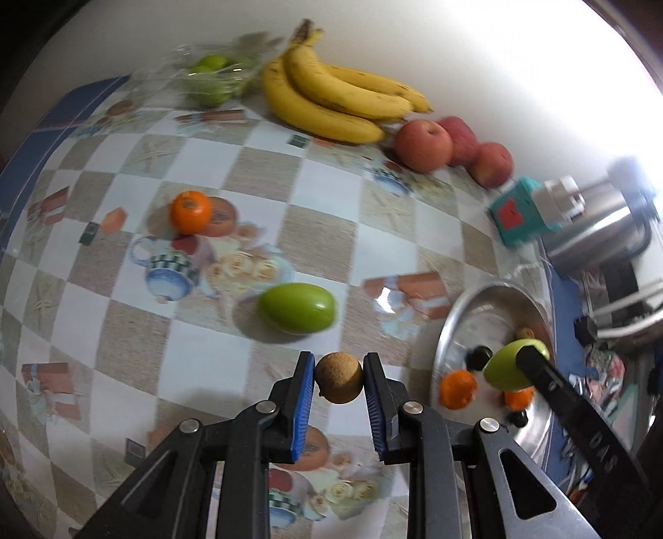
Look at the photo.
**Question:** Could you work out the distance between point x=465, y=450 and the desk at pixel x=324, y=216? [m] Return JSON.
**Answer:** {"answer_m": 0.211}

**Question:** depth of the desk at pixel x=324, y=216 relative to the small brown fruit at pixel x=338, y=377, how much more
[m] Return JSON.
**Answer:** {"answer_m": 0.115}

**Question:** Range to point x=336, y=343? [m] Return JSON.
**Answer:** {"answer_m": 0.201}

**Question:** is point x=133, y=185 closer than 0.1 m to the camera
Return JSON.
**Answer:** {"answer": false}

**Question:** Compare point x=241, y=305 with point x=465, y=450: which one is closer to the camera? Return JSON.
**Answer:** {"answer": "point x=465, y=450"}

